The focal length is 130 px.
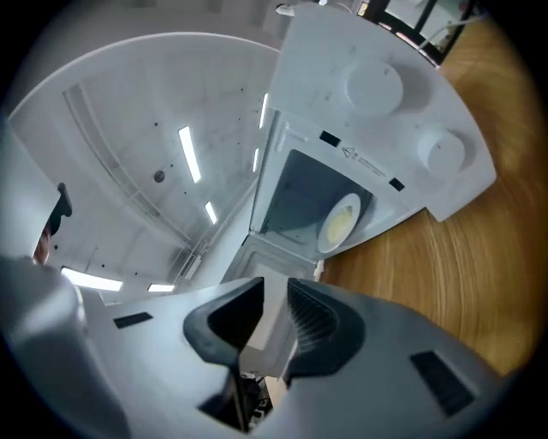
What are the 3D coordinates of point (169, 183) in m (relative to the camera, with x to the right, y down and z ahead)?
(-2.512, -0.806, 2.505)

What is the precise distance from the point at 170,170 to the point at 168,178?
0.209m

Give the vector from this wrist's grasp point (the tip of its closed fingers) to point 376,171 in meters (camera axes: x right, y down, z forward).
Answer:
(0.120, -0.106, 0.013)

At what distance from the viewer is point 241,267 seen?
1.070 feet

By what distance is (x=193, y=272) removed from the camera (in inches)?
151.09

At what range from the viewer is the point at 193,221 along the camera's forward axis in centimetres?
407.0

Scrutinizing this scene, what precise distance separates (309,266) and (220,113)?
165.68 inches

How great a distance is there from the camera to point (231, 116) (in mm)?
3272

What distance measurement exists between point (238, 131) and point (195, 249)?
4471 millimetres

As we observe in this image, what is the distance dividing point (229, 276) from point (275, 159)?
0.298m

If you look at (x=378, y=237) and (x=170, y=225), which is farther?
(x=170, y=225)

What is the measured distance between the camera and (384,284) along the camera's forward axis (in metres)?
0.148

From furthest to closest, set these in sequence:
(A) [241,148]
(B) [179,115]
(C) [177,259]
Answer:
(A) [241,148] → (C) [177,259] → (B) [179,115]

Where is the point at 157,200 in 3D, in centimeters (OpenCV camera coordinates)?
(-270.3, -40.8, 233.9)

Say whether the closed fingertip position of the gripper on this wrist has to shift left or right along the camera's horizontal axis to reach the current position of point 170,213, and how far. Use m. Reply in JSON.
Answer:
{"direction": "left", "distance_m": 2.795}

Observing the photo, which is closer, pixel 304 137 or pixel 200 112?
pixel 304 137

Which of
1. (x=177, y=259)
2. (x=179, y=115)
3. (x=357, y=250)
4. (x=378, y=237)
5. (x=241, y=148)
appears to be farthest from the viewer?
(x=241, y=148)

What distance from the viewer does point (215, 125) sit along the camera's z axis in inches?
116.03

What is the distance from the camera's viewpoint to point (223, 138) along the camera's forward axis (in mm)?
3548

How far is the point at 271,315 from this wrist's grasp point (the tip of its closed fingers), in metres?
0.270

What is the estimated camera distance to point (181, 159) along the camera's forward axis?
2526mm

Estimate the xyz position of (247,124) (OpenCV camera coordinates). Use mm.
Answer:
(-1061, -3565, 4282)

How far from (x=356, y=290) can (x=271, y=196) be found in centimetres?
23.4

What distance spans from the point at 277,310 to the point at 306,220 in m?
0.283

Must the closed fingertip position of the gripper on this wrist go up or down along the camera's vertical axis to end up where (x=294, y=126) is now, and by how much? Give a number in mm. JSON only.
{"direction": "up", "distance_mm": 151}

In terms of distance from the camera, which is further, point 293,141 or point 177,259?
point 177,259

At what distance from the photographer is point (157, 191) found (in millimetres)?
2253
